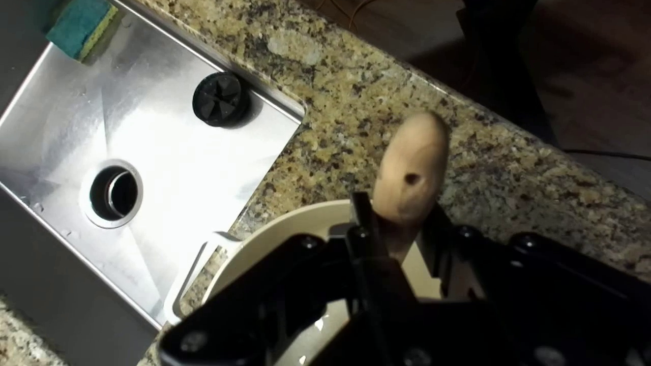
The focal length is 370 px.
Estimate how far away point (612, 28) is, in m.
1.106
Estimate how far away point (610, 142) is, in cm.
108.4
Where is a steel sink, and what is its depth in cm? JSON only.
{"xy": [152, 153], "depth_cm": 60.0}
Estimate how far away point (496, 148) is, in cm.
34.5
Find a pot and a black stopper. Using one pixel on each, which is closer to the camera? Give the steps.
Pot: at (284, 220), depth ≈ 26.7 cm
Black stopper: at (218, 99), depth ≈ 55.3 cm
Compare the depths: 26.7 < 55.3
Closer: pot
